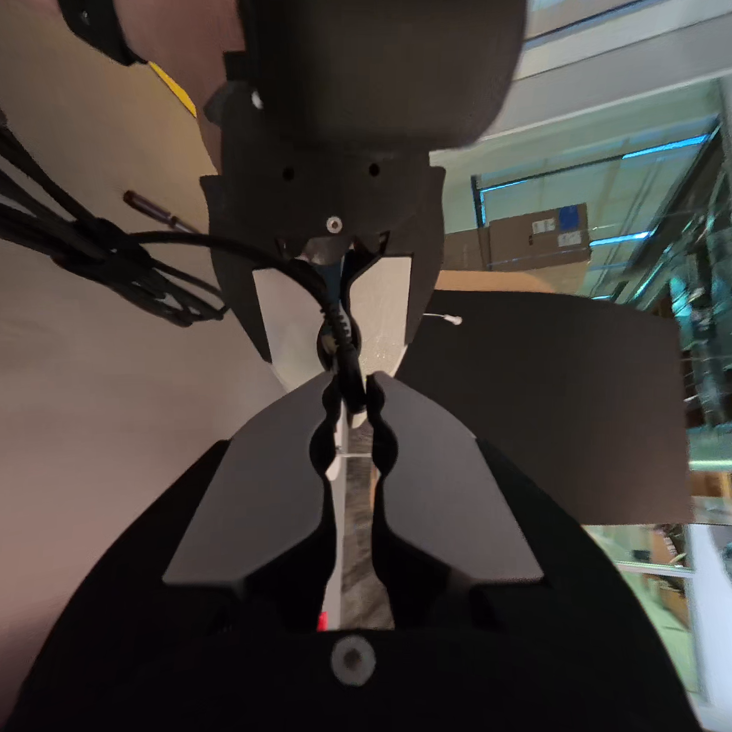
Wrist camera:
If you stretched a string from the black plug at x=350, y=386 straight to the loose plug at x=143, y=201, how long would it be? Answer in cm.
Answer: 28.4 cm
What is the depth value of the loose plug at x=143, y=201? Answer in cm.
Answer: 31.2 cm
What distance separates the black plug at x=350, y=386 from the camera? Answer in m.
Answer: 0.135 m
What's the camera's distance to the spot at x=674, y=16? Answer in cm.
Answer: 267.6 cm
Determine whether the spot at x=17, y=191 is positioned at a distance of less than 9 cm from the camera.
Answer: No
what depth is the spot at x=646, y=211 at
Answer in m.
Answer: 4.612 m
